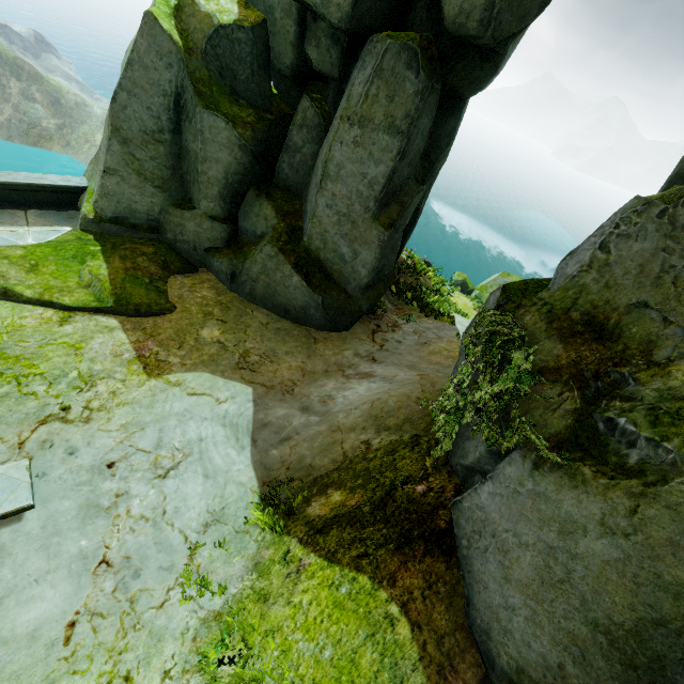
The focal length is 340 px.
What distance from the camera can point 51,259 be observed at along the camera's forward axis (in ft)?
27.8

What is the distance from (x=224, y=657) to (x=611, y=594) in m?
4.38

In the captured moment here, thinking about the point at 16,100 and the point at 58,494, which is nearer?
the point at 58,494

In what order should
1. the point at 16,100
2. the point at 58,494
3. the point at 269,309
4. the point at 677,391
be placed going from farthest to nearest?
the point at 16,100
the point at 269,309
the point at 58,494
the point at 677,391

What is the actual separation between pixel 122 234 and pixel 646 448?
12373mm

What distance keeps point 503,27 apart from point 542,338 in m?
6.05

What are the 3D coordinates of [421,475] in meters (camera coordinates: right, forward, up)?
(1.14, 4.89, -1.90)

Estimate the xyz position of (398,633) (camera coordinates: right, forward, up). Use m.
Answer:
(0.63, 3.84, -3.27)

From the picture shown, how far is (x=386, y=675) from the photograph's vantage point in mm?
3752

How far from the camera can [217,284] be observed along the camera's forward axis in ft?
32.8

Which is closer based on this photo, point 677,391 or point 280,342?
point 677,391

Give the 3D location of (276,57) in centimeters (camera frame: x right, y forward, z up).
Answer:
(-182, 948, 789)

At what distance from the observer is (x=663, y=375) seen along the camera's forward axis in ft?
12.0

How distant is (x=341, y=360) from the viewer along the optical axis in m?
8.99

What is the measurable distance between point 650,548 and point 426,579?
2.28 m

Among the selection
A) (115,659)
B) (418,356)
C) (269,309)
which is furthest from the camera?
(269,309)

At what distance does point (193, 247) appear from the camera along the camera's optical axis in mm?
10672

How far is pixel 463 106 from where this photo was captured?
28.0 feet

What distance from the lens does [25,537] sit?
15.8ft

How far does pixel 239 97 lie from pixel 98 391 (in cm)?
855

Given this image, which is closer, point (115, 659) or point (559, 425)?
point (559, 425)

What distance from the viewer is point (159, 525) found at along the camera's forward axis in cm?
546

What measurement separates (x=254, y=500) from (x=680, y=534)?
5628mm
